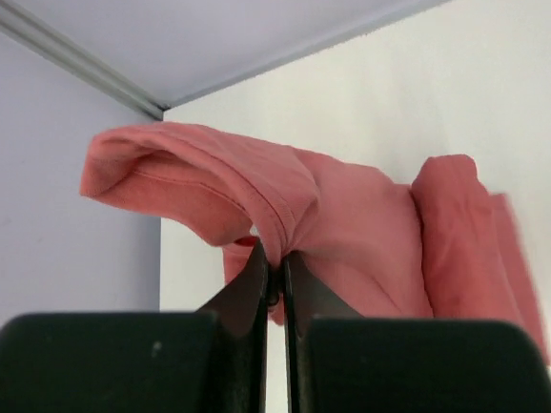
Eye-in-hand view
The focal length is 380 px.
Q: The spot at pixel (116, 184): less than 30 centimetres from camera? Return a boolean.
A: True
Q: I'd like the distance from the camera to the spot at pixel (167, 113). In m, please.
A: Roughly 0.671 metres.
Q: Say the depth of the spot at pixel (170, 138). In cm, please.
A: Roughly 12.1 centimetres.
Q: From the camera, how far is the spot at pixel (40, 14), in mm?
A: Roughly 480 millimetres.
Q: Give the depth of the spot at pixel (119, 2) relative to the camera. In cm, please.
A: Roughly 47.1 centimetres.
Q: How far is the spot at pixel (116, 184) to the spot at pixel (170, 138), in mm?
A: Roughly 43 millimetres.
